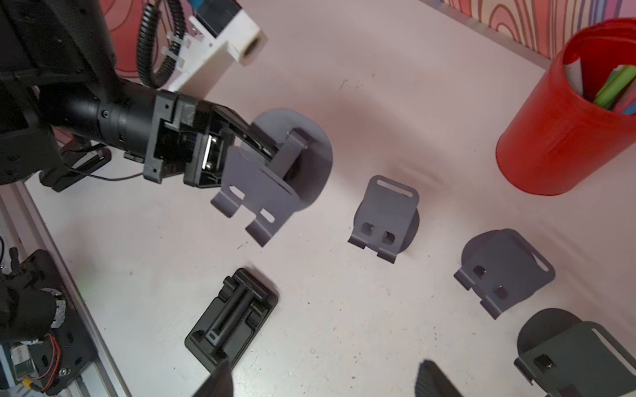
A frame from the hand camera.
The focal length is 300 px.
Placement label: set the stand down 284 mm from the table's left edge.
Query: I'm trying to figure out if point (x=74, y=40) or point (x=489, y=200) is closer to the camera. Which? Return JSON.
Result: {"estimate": "point (x=74, y=40)"}
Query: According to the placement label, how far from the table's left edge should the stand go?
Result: The label says the stand should go 284 mm from the table's left edge.
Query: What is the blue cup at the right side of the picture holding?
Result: The cup is red, not blue, and it holds some items including something green.
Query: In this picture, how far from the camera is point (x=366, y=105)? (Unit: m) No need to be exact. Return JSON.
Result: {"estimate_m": 0.48}
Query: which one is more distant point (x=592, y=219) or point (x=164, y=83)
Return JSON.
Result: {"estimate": "point (x=592, y=219)"}
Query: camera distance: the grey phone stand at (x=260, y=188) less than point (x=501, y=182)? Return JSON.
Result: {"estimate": true}
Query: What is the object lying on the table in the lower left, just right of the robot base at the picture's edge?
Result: It is a black folding stand, lying folded flat.
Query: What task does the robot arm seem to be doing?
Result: Picking up or placing a stand
